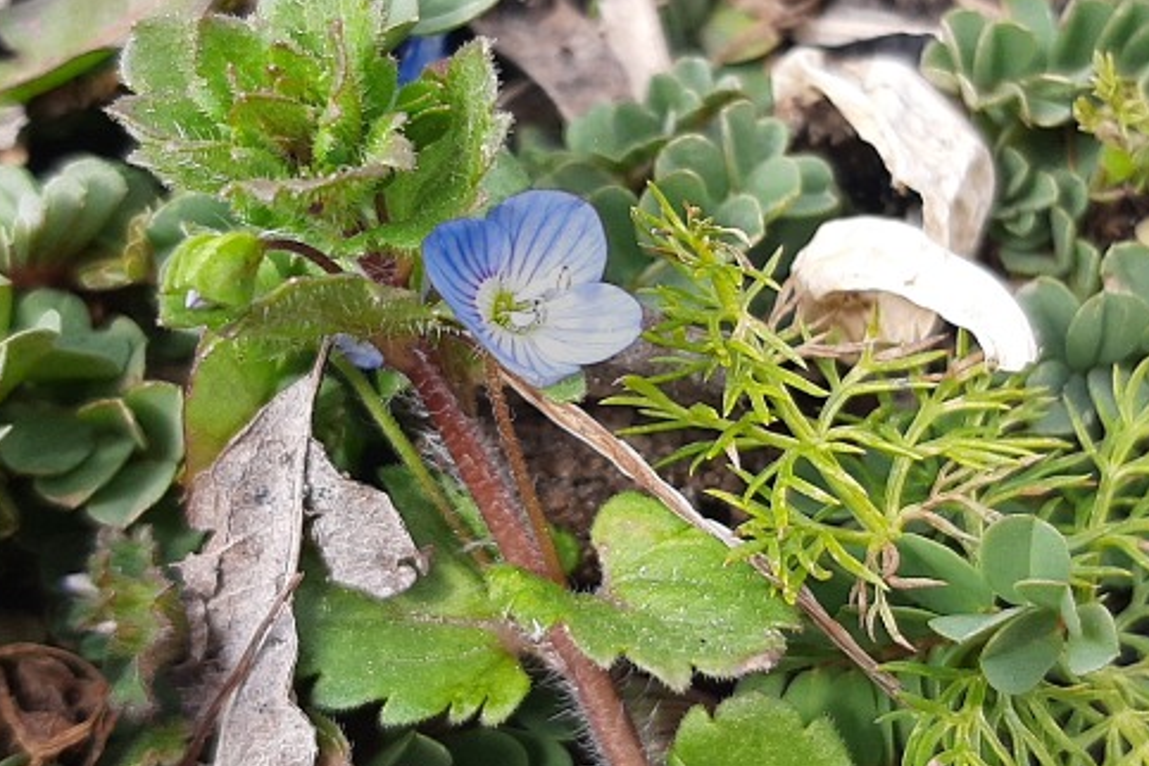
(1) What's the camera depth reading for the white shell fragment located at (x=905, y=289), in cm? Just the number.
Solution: 12.9
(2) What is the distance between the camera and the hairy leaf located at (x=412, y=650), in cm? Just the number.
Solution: 12.2
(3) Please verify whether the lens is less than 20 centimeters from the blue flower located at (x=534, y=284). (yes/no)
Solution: yes
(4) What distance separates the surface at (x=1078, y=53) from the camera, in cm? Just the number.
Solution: 14.3
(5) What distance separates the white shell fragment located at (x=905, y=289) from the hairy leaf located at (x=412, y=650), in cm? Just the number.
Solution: 3.4
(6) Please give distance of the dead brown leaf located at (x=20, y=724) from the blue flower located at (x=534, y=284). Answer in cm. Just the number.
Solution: 3.7
